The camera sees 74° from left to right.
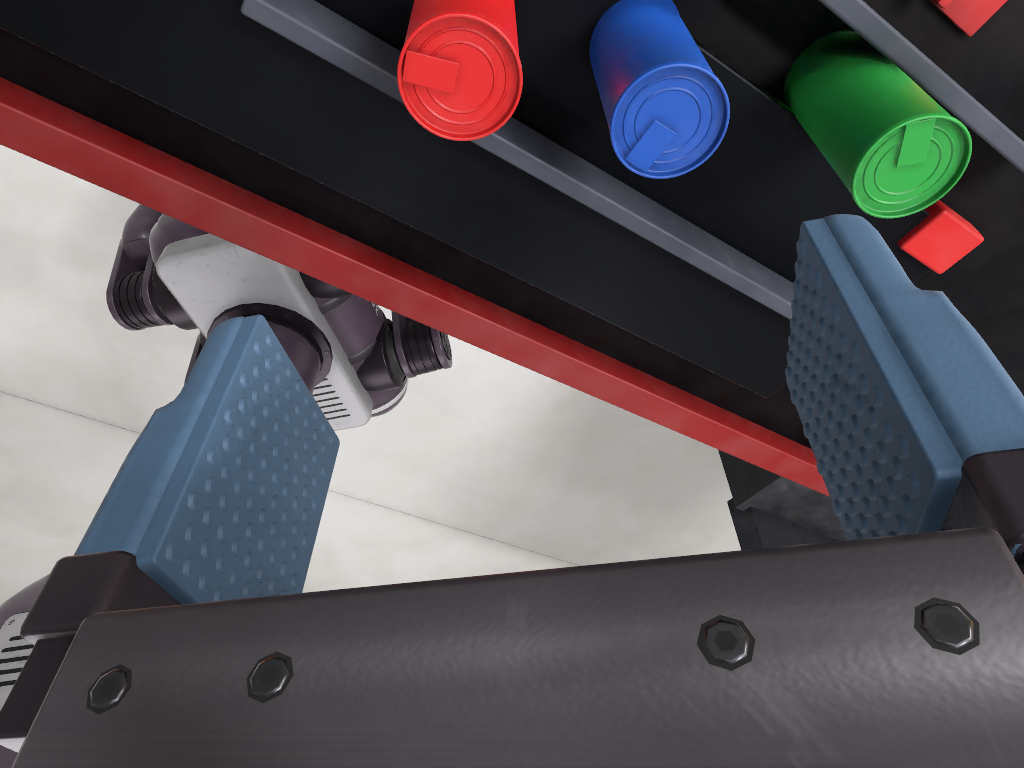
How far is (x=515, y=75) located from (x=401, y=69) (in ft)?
0.171

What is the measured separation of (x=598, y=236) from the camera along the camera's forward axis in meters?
0.495

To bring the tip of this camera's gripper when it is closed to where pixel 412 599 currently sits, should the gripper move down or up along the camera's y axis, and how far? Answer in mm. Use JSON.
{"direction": "down", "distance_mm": 29}

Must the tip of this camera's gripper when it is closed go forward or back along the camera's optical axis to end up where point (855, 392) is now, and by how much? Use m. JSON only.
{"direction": "back", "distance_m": 0.036}

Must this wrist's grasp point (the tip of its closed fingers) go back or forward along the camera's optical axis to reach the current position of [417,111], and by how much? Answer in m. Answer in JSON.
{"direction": "forward", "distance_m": 0.194}

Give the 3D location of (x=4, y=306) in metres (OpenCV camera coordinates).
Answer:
(-1.334, -0.204, 1.783)

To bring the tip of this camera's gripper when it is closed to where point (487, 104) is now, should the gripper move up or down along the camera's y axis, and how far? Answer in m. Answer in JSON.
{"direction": "up", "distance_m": 0.126}

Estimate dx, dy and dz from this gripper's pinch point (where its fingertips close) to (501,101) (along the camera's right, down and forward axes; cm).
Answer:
(-0.9, -12.7, 19.1)

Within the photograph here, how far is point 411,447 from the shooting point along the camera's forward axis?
88.41 inches

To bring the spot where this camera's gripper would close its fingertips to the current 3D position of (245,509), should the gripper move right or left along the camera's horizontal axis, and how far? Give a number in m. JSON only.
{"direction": "left", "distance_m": 0.048}

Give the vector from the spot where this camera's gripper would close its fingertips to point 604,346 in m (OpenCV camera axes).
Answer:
(0.077, -0.026, 0.463)

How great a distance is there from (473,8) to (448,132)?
55mm

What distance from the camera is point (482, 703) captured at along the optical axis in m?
0.060

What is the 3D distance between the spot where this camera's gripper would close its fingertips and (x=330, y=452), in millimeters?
51

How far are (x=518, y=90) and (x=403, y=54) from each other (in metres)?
0.054

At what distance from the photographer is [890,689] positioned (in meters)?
0.054

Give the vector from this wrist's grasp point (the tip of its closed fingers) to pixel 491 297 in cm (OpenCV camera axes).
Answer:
(-2.1, -6.3, 42.0)

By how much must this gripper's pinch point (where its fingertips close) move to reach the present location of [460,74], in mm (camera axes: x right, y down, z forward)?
(-28, -136, 182)

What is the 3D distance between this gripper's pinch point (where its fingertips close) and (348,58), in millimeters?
304

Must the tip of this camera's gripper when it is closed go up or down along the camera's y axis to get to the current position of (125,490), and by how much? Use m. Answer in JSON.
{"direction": "down", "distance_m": 0.022}
